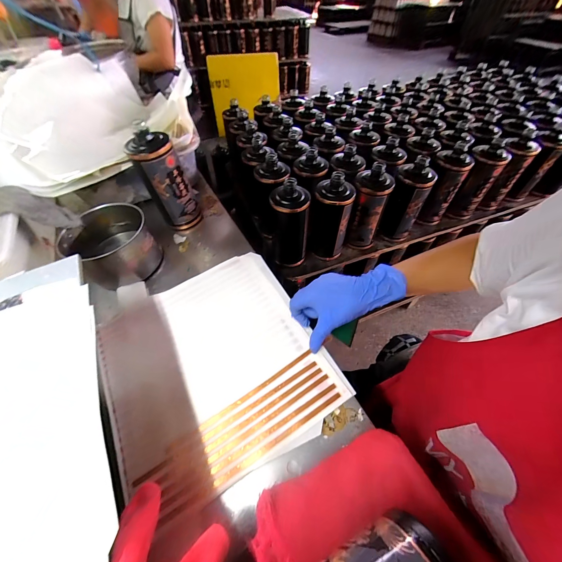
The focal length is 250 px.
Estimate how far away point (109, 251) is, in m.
0.426
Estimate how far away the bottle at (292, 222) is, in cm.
54.5
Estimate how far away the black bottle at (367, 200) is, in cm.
58.2
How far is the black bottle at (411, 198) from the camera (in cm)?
60.0
